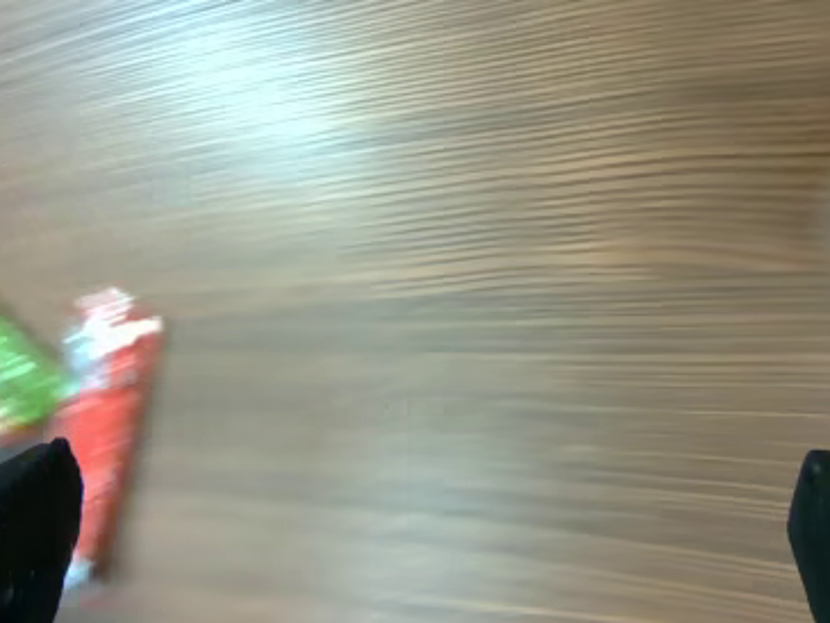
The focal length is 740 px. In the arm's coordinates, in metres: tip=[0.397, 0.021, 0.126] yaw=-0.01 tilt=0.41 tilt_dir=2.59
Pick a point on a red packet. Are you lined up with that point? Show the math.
Red packet: at (112, 344)
Where the gripper would land: (598, 236)
Gap right in the image ≈ -0.197 m
Gap up in the image ≈ -0.066 m
Image right, in the arm's axes = (cos(yaw), sin(yaw)) = (cos(-0.01), sin(-0.01)) = (1.000, -0.010)
Image up, in the arm's axes = (-sin(yaw), cos(yaw)) = (0.010, 1.000)
Move = gap right × image right + gap up × image up = -0.197 × (1.000, -0.010) + (-0.066) × (0.010, 1.000) = (-0.198, -0.064) m
New position = tip + move = (0.397, 0.021) + (-0.198, -0.064) = (0.199, -0.043) m
Length of the move = √((-0.198)² + (-0.064)²) = 0.208 m
Lined up (within 0.02 m)? 0.208 ≥ 0.02, so no
